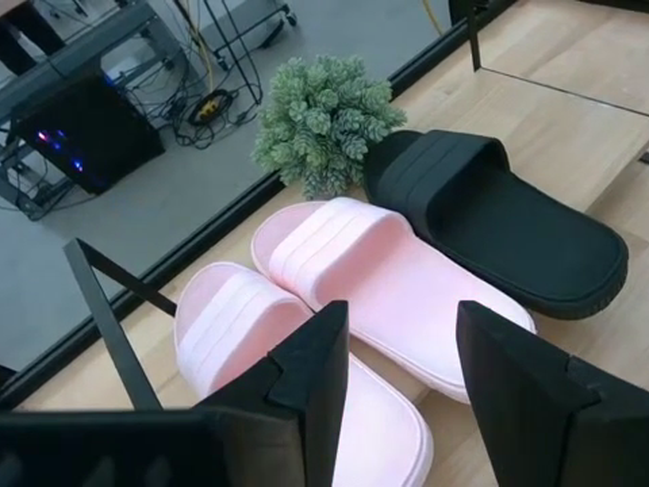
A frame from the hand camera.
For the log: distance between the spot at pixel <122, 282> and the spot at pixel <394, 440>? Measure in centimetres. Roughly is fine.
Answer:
about 23 cm
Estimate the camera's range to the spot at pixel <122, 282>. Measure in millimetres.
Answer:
about 350 mm
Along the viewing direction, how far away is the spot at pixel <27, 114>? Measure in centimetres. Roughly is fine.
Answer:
about 214 cm
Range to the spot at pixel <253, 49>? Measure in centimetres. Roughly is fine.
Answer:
about 286 cm
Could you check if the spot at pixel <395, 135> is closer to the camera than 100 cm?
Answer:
yes
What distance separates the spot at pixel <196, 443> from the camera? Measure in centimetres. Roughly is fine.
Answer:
about 4 cm
